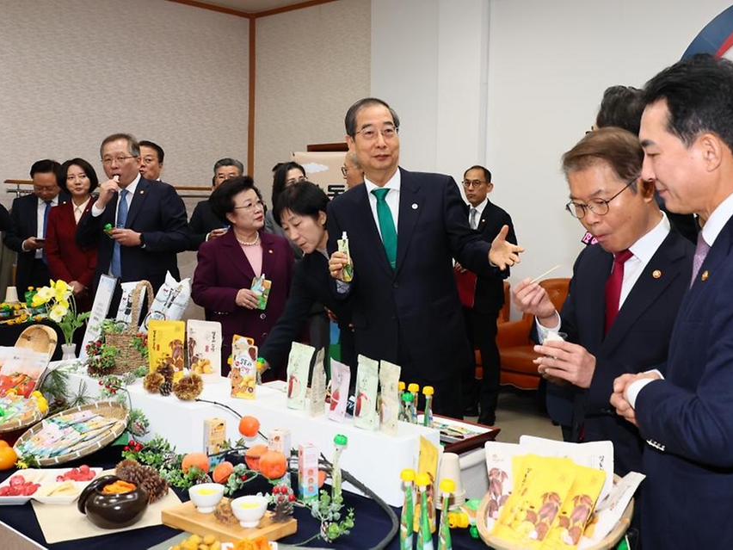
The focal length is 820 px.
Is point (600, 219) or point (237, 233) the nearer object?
point (600, 219)

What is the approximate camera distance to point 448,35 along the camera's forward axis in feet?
22.8

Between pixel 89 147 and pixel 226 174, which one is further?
pixel 89 147

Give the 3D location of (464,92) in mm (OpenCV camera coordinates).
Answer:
(819, -1530, 6858)

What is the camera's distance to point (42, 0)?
7.31m

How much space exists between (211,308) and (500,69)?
3.90 metres

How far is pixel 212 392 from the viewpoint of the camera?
8.18 ft

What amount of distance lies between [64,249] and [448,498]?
13.7 ft

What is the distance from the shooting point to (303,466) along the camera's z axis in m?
1.97

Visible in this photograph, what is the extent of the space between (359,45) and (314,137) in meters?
1.05

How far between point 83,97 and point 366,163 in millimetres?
5663

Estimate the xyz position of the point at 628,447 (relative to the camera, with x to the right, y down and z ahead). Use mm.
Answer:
(641, 421, 2007)

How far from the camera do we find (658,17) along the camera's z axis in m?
5.77

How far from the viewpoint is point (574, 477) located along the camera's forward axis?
1593mm

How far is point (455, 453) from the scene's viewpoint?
2054 millimetres

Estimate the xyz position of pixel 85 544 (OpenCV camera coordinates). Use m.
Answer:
(-0.64, 0.61, 1.85)

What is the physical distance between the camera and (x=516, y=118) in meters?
6.66

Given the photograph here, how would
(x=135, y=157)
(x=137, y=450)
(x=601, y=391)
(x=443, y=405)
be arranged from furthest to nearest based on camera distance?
1. (x=135, y=157)
2. (x=443, y=405)
3. (x=137, y=450)
4. (x=601, y=391)

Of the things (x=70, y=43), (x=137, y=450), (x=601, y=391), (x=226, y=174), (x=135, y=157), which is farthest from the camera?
(x=70, y=43)

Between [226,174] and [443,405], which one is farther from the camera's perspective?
[226,174]

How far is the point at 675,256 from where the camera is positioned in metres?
1.98

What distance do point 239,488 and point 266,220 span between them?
3.55 m

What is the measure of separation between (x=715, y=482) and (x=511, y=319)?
5329mm
